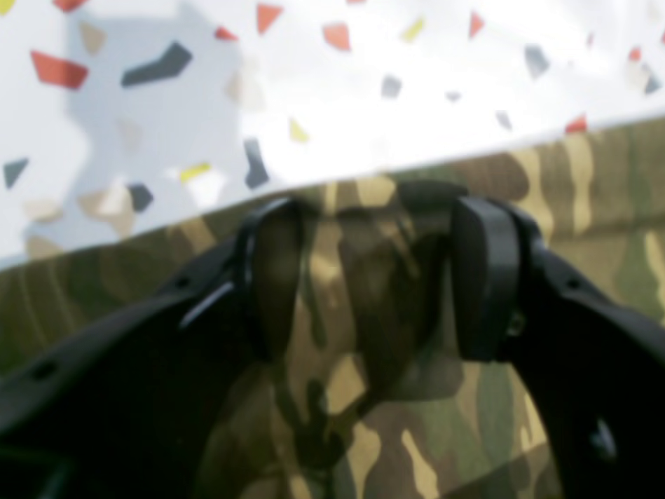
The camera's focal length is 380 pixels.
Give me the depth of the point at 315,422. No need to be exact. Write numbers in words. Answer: one hundred thirty-six millimetres
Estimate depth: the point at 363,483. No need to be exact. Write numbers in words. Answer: one hundred thirty-seven millimetres
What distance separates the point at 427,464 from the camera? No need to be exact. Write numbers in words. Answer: one hundred thirty-seven millimetres
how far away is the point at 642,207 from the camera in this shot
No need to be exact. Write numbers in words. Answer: one hundred thirty-nine millimetres
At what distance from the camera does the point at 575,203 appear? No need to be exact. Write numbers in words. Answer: one hundred thirty-eight millimetres
